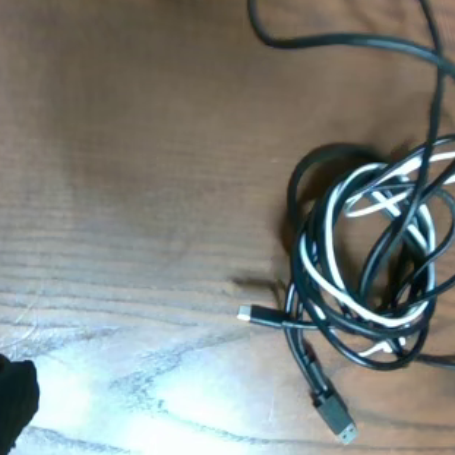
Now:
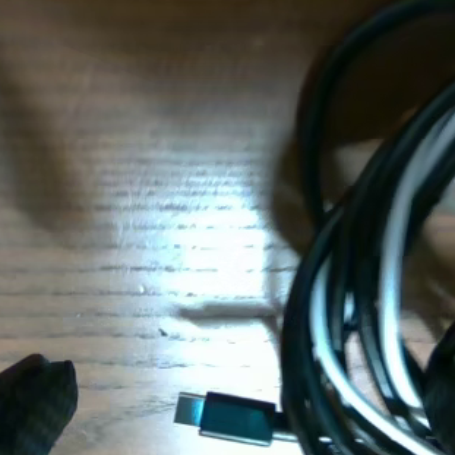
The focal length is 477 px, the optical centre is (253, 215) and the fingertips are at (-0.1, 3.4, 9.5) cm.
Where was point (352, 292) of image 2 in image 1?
[315, 242]
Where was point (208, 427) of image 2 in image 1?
[254, 317]
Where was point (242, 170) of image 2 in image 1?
[263, 213]
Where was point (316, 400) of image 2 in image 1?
[302, 291]
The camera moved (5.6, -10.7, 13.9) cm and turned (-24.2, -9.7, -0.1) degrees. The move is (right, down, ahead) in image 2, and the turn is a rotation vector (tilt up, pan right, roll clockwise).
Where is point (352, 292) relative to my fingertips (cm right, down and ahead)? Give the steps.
Match in image 1: (315, 242)
Lens distortion: small
Without the rotation = (315, 242) rotated by (24.2, 9.7, 0.1) degrees = (409, 29)
Parallax in y = 29 - 292 = -263 px
Pixels from centre = 29 - 215 = -186 px
Depth = (focal length * move down - pixels from centre * move ahead) / parallax = (477 * (-10.7) - (-186) * 13.9) / (-263) = (-5103.9 - (-2585.4)) / (-263) = -2518.5 / (-263) = 9.6 cm
Right of the camera = (x - centre x) * depth / focal length = (352 - 253) * 9.6 / 477 = 2.0 cm
Down from the camera = (y - centre y) * depth / focal length = (292 - 215) * 9.6 / 477 = 1.5 cm
From the fingertips = (right, down, depth) - fingertips = (2.0, 1.5, 9.6) - (-0.1, 3.4, 9.5) = (2.1, -1.9, 0.1) cm
Is that point where the fingertips would close? maybe
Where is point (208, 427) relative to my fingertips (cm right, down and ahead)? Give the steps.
Match in image 1: (254, 317)
Lens distortion: small
Without the rotation = (254, 317) rotated by (24.2, 9.7, 0.1) degrees = (337, 112)
Parallax in y = 112 - 427 = -315 px
Pixels from centre = 112 - 215 = -103 px
Depth = (focal length * move down - pixels from centre * move ahead) / parallax = (477 * (-10.7) - (-103) * 13.9) / (-315) = (-5103.9 - (-1431.7)) / (-315) = -3672.2 / (-315) = 11.7 cm
Right of the camera = (x - centre x) * depth / focal length = (208 - 253) * 11.7 / 477 = -1.1 cm
Down from the camera = (y - centre y) * depth / focal length = (427 - 215) * 11.7 / 477 = 5.2 cm
From the fingertips = (right, down, depth) - fingertips = (-1.1, 5.2, 11.7) - (-0.1, 3.4, 9.5) = (-1.0, 1.8, 2.2) cm
Is that point where the fingertips would close? no
